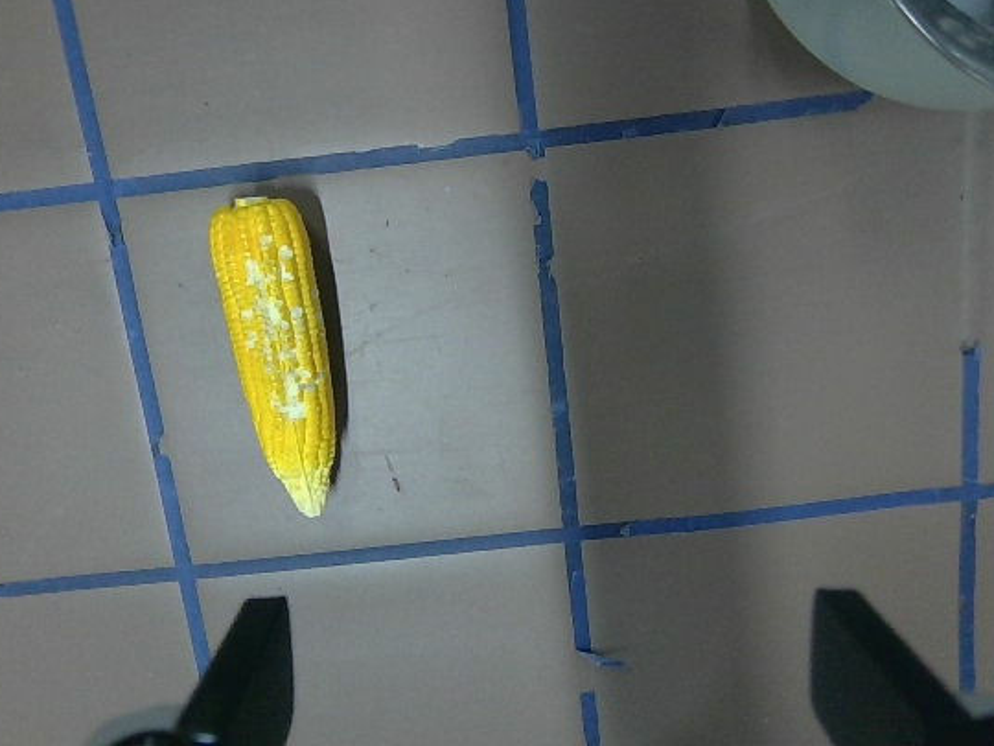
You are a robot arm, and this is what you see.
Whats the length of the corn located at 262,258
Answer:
Around 18.4 cm long.
